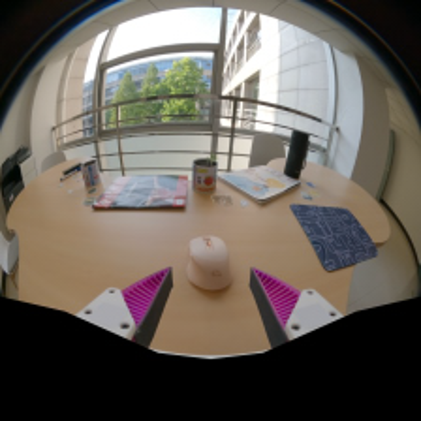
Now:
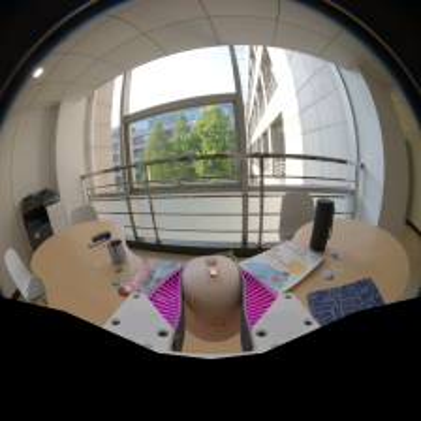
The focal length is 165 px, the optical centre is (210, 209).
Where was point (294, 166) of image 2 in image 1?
[267, 114]
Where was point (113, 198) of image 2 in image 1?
[81, 143]
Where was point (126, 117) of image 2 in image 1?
[103, 64]
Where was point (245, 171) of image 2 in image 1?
[217, 113]
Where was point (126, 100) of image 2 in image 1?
[106, 49]
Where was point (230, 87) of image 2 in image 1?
[214, 38]
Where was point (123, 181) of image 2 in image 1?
[92, 124]
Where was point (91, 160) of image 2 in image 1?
[61, 113]
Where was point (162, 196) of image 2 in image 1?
[131, 135]
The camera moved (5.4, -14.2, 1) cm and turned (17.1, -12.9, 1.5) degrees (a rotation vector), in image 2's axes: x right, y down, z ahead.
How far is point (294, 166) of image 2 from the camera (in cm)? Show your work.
In image 1: (267, 114)
Lens distortion: too large to triangulate
Depth by eye ≈ 164.7 cm
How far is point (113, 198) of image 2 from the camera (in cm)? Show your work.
In image 1: (81, 143)
Lens distortion: too large to triangulate
Depth by eye ≈ 215.2 cm
